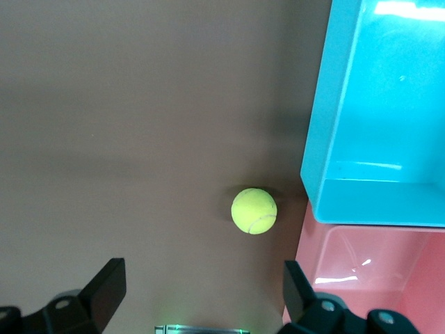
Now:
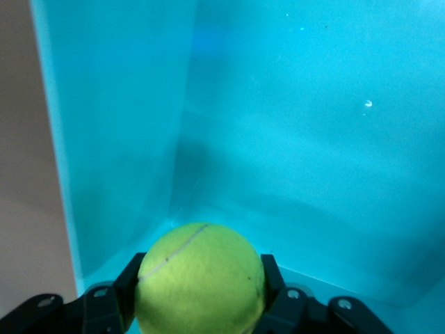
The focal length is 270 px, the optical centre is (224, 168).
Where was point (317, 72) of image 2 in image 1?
[375, 74]
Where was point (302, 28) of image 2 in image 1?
[367, 58]
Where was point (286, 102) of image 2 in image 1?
[363, 90]
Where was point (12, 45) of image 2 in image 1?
[215, 94]
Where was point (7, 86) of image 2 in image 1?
[205, 118]
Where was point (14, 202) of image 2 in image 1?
[187, 201]
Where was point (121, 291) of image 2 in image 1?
on the gripper
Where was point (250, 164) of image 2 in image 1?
[347, 126]
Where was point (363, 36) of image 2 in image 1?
[391, 56]
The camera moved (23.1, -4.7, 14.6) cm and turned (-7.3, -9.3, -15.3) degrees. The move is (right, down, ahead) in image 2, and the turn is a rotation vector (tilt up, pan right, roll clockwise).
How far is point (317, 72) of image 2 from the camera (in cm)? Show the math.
Same point in image 1: (375, 74)
Lens distortion: small
With the camera's turn undone = (375, 74) rotated by (7.3, 9.3, 15.3) degrees = (477, 77)
Parallax in x = 477 - 317 = 160 px
Pixels from centre = 477 - 224 = 253 px
Depth = (focal length * move right - pixels from centre * move ahead) / parallax = (270 * 23.1 - 253 * 14.6) / 160 = (6237 - 3693.8) / 160 = 2543.2 / 160 = 15.9 cm
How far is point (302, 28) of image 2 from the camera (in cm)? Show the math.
Same point in image 1: (367, 58)
Lens distortion: small
With the camera's turn undone = (367, 58) rotated by (7.3, 9.3, 15.3) degrees = (474, 56)
Parallax in x = 474 - 302 = 172 px
Pixels from centre = 474 - 224 = 250 px
Depth = (focal length * move right - pixels from centre * move ahead) / parallax = (270 * 23.1 - 250 * 14.6) / 172 = (6237 - 3650) / 172 = 2587 / 172 = 15.0 cm
